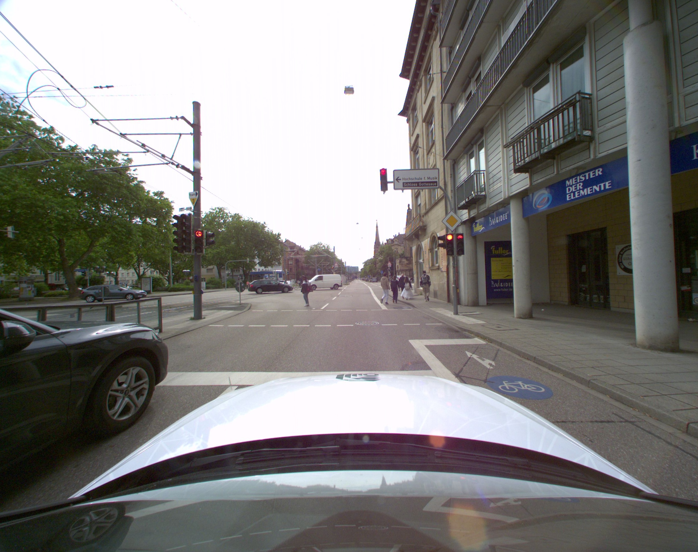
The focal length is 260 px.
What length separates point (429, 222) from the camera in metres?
16.8

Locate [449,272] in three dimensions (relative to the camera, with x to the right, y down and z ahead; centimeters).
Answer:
(490, -8, 1340)

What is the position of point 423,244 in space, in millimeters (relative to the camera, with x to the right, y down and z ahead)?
(4895, -2066, 18348)

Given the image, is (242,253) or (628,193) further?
(242,253)

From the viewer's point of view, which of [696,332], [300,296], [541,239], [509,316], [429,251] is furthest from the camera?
[300,296]

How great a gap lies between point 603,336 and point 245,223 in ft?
231

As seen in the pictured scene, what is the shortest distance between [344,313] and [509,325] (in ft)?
19.5

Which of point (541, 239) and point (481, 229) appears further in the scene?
point (541, 239)

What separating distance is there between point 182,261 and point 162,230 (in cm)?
4741

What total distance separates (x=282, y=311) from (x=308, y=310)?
123cm

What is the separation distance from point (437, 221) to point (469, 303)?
530 cm

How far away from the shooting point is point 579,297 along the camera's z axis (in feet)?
36.1

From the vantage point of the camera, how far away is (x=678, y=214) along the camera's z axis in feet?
24.6

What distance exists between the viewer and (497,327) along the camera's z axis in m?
6.86

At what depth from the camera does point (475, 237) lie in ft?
39.8

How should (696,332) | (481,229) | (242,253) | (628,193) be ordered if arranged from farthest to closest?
(242,253)
(481,229)
(696,332)
(628,193)

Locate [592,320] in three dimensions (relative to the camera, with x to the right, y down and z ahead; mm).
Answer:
(6737, 1294, 7367)

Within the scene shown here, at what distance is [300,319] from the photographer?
30.4 ft

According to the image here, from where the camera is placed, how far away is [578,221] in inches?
410

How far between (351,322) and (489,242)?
7979 millimetres

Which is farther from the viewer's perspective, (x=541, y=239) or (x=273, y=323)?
(x=541, y=239)

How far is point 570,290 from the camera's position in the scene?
437 inches

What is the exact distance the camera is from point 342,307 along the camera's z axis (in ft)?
44.1
